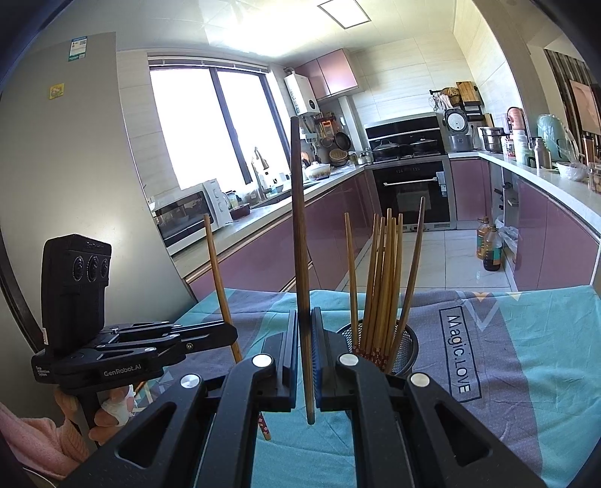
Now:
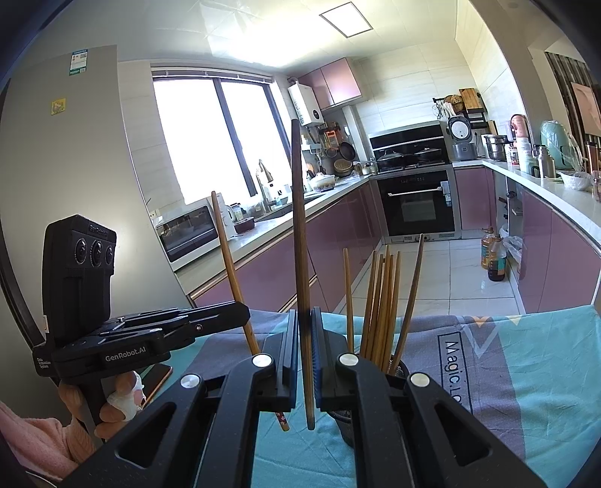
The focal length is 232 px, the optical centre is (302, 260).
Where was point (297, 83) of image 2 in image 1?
[293, 73]
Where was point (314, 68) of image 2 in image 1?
[311, 59]
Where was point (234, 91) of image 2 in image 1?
[231, 81]
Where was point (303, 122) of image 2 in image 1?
[299, 112]
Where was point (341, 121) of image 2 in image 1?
[337, 111]
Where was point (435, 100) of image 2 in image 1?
[431, 92]
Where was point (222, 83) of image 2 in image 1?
[219, 73]
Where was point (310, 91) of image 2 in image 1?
[307, 81]
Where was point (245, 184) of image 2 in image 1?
[240, 172]
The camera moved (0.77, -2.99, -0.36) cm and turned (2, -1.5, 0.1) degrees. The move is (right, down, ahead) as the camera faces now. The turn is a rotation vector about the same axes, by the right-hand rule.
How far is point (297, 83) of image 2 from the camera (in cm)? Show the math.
In image 1: (293, 73)
Lens distortion: too large to triangulate
Estimated depth ≈ 196.4 cm
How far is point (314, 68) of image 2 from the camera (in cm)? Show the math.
In image 1: (311, 59)
Lens distortion: too large to triangulate
Estimated depth ≈ 199.3 cm
